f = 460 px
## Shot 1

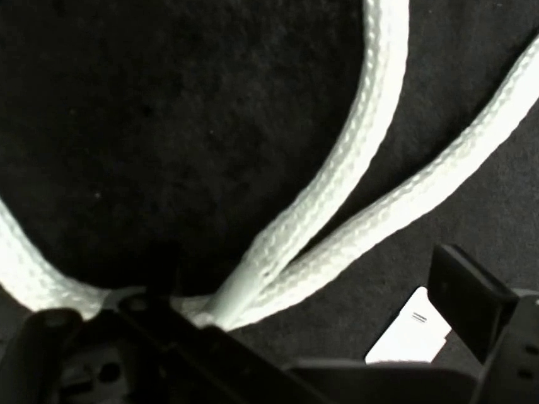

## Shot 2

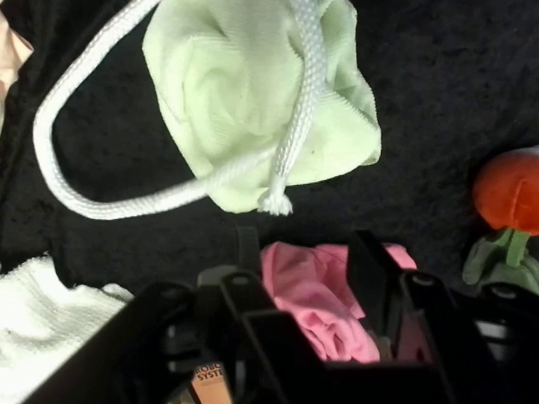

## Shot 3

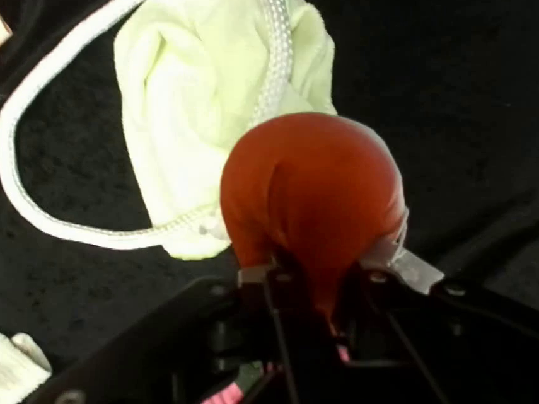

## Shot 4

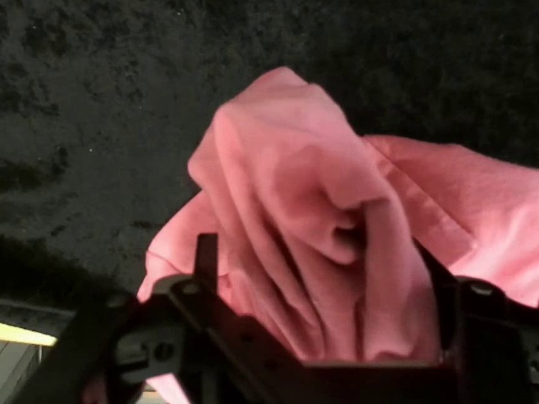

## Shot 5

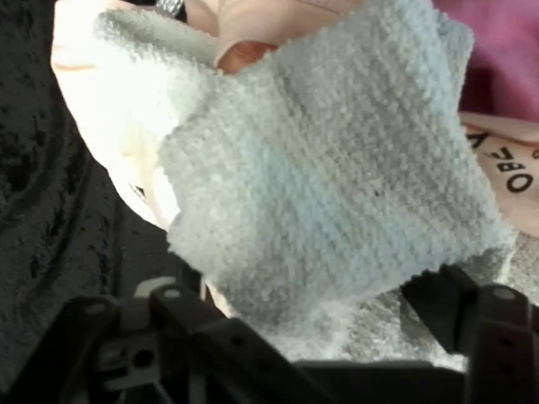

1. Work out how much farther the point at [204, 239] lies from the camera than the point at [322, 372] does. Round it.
The depth offset of the point at [204, 239] relative to the point at [322, 372] is 3 cm.
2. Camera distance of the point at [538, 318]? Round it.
The camera depth at the point at [538, 318] is 13 cm.
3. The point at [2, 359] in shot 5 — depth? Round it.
The distance from the camera to the point at [2, 359] in shot 5 is 42 cm.
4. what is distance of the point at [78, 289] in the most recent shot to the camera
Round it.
The point at [78, 289] in the most recent shot lies at roughly 37 cm from the camera.
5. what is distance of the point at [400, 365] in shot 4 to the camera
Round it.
Measured from the camera, the point at [400, 365] in shot 4 is 10 cm away.
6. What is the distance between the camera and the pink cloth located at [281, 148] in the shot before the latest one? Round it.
The depth of the pink cloth located at [281, 148] in the shot before the latest one is 15 cm.
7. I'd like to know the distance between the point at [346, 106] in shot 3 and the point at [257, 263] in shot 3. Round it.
Straight-line distance, the point at [346, 106] in shot 3 to the point at [257, 263] in shot 3: 22 cm.
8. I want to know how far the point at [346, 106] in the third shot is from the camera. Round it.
Along the camera's viewing axis, the point at [346, 106] in the third shot is 35 cm out.
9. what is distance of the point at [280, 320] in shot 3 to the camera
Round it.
Relative to the camera, the point at [280, 320] in shot 3 sits at a depth of 10 cm.
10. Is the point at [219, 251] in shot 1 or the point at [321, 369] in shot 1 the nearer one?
Of the two, the point at [219, 251] in shot 1 and the point at [321, 369] in shot 1, the one nearest the camera is the point at [321, 369] in shot 1.
